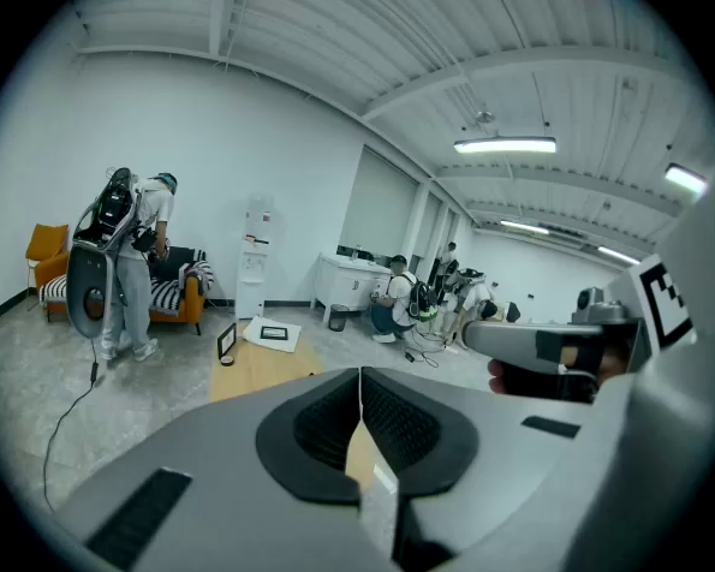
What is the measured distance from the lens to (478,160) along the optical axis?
2.180 m

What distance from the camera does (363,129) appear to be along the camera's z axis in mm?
2052

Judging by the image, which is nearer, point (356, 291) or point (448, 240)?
point (356, 291)

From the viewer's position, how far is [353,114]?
174.9 centimetres

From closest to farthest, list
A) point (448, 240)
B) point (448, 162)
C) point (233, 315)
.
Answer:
1. point (233, 315)
2. point (448, 162)
3. point (448, 240)

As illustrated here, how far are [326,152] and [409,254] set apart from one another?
2333mm

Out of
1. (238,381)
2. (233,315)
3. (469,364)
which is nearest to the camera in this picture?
(238,381)

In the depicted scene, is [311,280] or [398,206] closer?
[311,280]

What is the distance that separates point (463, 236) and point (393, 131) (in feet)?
11.594

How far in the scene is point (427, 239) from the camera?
3884 millimetres

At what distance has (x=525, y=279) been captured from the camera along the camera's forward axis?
379.0cm

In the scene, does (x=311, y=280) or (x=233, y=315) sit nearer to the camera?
(x=233, y=315)

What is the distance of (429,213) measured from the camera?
365.8cm

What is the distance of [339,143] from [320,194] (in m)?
0.738

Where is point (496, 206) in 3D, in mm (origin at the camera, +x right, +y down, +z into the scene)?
(3264, -1863, 3410)

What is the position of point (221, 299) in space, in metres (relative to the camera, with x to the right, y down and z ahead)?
(-1.538, 0.163, 1.775)

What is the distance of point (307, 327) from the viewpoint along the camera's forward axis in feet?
6.477

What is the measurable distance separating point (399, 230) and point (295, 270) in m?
2.108

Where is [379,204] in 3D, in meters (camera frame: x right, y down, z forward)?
(0.355, -1.336, 2.811)

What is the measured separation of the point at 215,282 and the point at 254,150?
1468mm

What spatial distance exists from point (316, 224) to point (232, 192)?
3.359 ft

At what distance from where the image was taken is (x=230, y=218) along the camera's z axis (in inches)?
61.97

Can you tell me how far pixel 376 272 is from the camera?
2391mm
